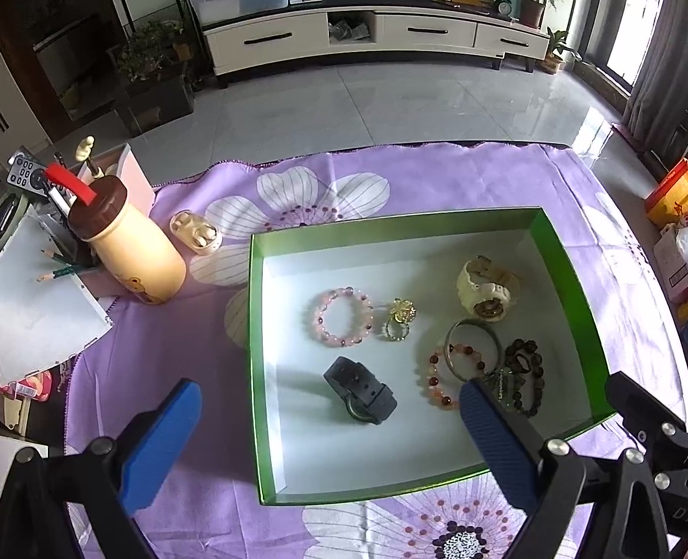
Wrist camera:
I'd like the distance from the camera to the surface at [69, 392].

About 24.3 centimetres.

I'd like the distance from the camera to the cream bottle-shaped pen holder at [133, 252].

About 24.2 centimetres.

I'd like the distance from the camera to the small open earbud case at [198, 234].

About 33.1 centimetres.

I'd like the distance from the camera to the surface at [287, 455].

About 23.1 centimetres.

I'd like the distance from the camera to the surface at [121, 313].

About 29.8 centimetres.

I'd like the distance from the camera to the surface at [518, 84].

About 145.6 centimetres.

